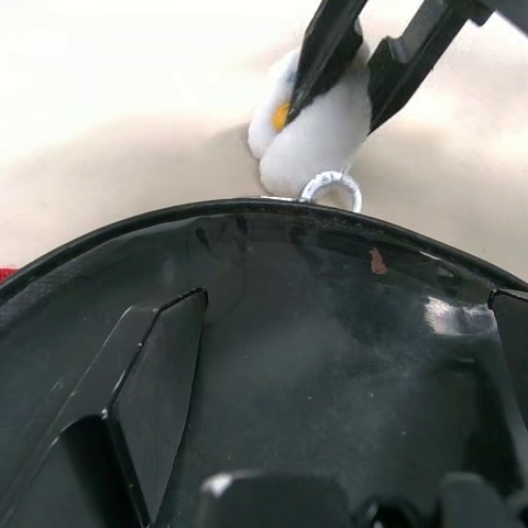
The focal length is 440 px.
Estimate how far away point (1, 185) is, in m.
0.142
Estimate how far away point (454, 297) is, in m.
0.119
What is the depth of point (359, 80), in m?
0.147
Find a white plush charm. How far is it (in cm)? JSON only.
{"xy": [319, 142], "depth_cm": 14.8}
